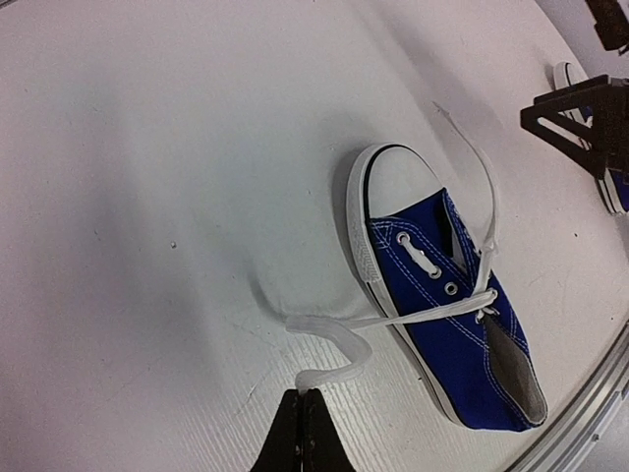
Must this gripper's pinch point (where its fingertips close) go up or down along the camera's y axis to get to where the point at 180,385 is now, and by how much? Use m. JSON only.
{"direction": "down", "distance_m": 0.056}

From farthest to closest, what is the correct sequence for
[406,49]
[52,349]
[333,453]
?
1. [406,49]
2. [52,349]
3. [333,453]

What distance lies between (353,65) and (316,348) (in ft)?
0.847

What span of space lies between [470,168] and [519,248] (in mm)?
98

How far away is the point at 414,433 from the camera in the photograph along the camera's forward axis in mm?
231

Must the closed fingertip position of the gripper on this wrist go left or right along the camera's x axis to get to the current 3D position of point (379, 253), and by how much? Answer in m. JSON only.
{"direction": "right", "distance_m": 0.050}

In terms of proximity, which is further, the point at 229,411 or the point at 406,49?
the point at 406,49

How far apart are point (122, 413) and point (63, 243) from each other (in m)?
0.132

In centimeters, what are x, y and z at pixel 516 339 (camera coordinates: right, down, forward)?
(15.2, 7.9, 20.0)

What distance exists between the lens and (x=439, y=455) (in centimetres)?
23.1

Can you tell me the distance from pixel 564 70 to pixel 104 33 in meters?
0.606

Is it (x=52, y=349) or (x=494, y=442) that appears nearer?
(x=52, y=349)

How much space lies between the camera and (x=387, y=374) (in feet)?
0.780

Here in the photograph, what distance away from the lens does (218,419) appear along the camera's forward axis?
0.204 metres

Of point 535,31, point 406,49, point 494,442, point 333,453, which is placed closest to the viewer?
point 333,453

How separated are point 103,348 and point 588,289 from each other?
1.688 feet

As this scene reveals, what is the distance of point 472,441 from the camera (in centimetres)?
24.0

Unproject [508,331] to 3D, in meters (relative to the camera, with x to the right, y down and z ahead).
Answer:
(0.147, 0.074, 0.205)

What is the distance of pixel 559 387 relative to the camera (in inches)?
10.82

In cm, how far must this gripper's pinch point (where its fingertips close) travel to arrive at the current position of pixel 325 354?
14.4

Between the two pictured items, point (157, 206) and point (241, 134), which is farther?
point (241, 134)

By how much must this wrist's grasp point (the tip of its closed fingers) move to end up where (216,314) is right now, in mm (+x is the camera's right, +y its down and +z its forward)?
(-62, 7, 128)

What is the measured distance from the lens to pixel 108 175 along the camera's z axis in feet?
0.736

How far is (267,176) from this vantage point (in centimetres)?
25.2

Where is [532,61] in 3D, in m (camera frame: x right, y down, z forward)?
(0.353, -0.262, 0.394)

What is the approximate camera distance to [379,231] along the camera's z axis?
22.6 cm

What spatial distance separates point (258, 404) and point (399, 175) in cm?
19.1
